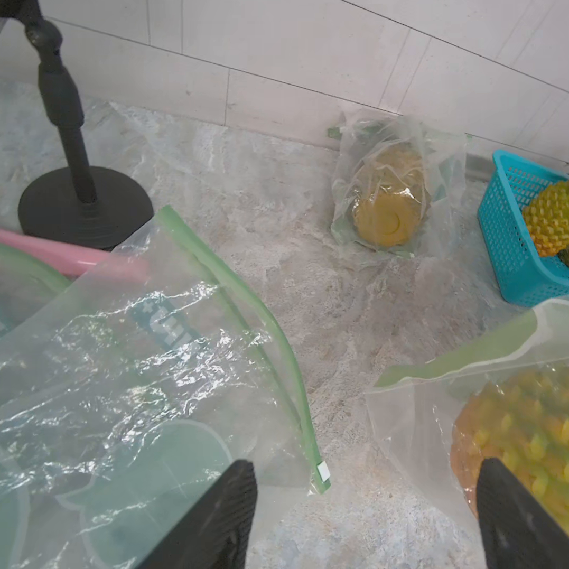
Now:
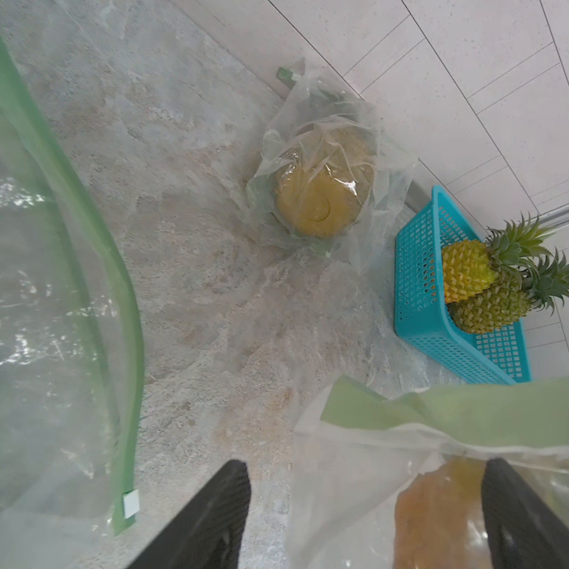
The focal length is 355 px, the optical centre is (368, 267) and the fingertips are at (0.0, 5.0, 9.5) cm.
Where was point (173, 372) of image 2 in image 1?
[324, 381]
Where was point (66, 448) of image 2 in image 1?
[274, 440]
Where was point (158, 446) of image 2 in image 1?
[331, 434]
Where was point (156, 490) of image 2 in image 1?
[339, 464]
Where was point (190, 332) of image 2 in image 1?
[327, 350]
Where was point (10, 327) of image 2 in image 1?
[222, 363]
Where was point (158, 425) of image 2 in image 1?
[326, 420]
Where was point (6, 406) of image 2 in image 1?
[235, 415]
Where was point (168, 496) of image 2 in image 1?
[348, 468]
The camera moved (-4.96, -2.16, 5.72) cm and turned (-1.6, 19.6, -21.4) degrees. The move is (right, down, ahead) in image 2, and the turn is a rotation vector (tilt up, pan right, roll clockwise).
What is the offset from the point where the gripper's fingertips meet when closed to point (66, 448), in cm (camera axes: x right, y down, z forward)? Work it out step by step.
In image 1: (274, 440)
Lens distortion: small
Without the rotation = (274, 440) rotated by (1.6, -19.6, 21.4) degrees = (58, 382)
Disparity in y = 382 - 448 = -66 px
Pixels from centre = 382 - 267 = 115 px
Depth = (focal length * move down - pixels from centre * move ahead) / disparity = (355 * (-2.16) - 115 * 5.72) / (-66) = (-766.8 - 657.8) / (-66) = -1424.6 / (-66) = 21.6 cm
Right of the camera ~ -18.4 cm
Down from the camera ~ 10.2 cm
From the fingertips = (right, down, depth) - fingertips = (-18.4, 10.2, 21.6) - (0.0, 5.0, 9.5) = (-18.4, 5.2, 12.1) cm
Between the fingers? no
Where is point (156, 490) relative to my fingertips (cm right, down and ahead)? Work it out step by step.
In image 1: (339, 464)
Lens distortion: small
Without the rotation = (339, 464) rotated by (1.6, -19.6, 21.4) degrees = (132, 425)
Disparity in y = 425 - 490 = -65 px
Pixels from centre = 425 - 267 = 158 px
Depth = (focal length * move down - pixels from centre * move ahead) / disparity = (355 * (-2.16) - 158 * 5.72) / (-65) = (-766.8 - 903.76) / (-65) = -1670.56 / (-65) = 25.7 cm
Right of the camera ~ -15.3 cm
Down from the camera ~ 15.0 cm
From the fingertips = (right, down, depth) - fingertips = (-15.3, 15.0, 25.7) - (0.0, 5.0, 9.5) = (-15.3, 10.0, 16.2) cm
Between the fingers? no
